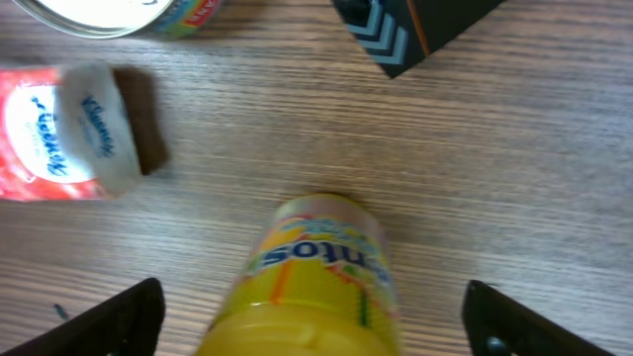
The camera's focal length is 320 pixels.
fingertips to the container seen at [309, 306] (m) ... 0.018
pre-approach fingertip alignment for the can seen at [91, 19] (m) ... left by 0.070; up by 0.075
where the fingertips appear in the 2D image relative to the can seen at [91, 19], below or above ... below
